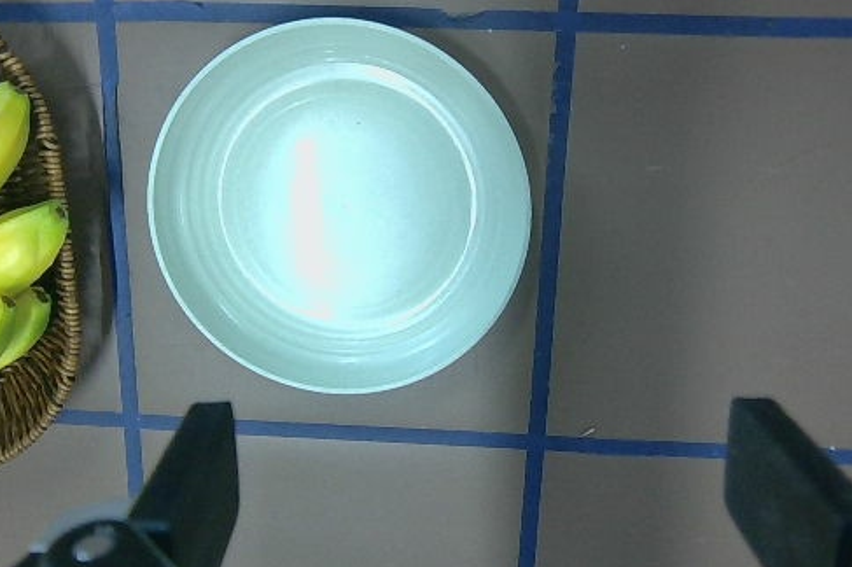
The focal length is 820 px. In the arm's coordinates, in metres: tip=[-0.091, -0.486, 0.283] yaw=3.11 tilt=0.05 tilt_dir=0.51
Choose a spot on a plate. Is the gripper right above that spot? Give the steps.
Plate: at (340, 205)
Where the gripper would land: (477, 174)
Offset right in the picture ≈ -0.073 m
Offset up in the picture ≈ -0.017 m
Picture right, in the arm's axes = (cos(yaw), sin(yaw)) = (cos(3.11), sin(3.11)) = (-1.000, 0.032)
Picture up, in the arm's axes = (-sin(yaw), cos(yaw)) = (-0.032, -1.000)
Move = offset right × picture right + offset up × picture up = -0.073 × (-1.000, 0.032) + (-0.017) × (-0.032, -1.000) = (0.074, 0.015) m
Goal = tip + move = (-0.091, -0.486) + (0.074, 0.015) = (-0.017, -0.471) m
Length of the move = √(0.074² + 0.015²) = 0.076 m
Lined up (within 0.02 m)? 0.076 ≥ 0.02, so no
